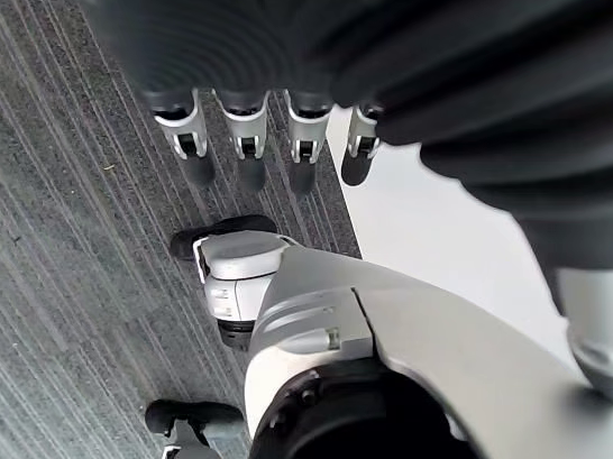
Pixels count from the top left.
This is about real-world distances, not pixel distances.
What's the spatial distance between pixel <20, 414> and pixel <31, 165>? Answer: About 43.9cm.
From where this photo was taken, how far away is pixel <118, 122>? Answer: About 58.5cm.
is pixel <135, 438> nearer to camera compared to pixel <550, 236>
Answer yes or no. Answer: No.
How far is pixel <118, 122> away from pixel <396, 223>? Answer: About 48.6cm.
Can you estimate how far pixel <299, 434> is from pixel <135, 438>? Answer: About 75.8cm.
